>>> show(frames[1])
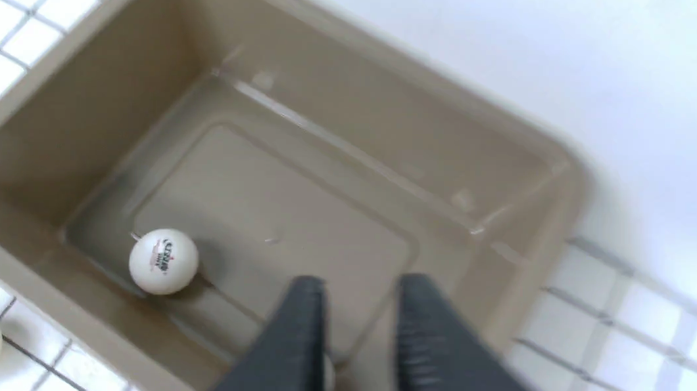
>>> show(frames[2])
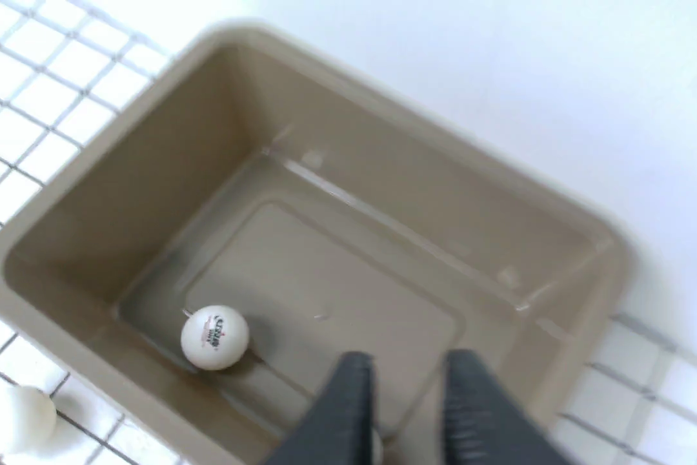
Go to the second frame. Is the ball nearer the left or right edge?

left

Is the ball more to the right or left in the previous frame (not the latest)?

left

